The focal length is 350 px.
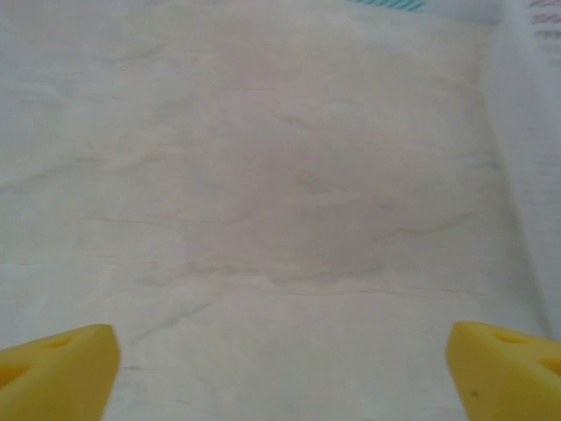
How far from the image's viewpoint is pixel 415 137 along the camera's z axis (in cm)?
32.7

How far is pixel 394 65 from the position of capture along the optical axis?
0.362 metres

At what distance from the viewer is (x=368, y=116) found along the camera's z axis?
1.100 ft

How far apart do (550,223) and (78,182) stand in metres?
0.375

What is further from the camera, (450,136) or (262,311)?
(450,136)

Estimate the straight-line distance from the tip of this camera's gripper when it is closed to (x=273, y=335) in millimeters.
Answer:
172

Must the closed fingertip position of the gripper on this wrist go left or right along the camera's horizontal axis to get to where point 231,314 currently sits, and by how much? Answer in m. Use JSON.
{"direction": "left", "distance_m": 0.035}

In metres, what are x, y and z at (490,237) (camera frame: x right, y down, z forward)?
(0.181, 0.022, 0.289)

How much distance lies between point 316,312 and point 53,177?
0.836 feet

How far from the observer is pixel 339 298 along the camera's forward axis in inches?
10.51

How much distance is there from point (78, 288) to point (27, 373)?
0.225 m

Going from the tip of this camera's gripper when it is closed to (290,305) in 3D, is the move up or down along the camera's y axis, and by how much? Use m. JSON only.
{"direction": "down", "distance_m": 0.037}

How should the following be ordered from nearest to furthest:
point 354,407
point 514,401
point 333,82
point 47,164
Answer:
point 514,401 → point 354,407 → point 47,164 → point 333,82

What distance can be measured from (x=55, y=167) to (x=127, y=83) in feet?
0.356

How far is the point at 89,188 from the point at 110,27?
197mm

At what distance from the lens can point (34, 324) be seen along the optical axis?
0.253m

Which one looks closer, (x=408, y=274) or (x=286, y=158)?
(x=408, y=274)

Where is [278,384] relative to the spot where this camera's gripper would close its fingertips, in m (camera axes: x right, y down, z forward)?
(0.000, 0.087, 0.150)

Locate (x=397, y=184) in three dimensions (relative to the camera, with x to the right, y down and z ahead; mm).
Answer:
(108, -24, 307)

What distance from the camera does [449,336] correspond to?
258 mm

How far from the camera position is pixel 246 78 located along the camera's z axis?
35.0 centimetres

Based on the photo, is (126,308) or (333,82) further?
(333,82)

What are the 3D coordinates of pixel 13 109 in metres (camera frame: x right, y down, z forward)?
(-0.253, -0.099, 0.328)

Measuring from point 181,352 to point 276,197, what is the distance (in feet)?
0.468

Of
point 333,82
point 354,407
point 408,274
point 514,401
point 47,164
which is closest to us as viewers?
point 514,401

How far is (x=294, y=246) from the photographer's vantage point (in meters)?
0.282

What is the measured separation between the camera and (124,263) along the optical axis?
273mm
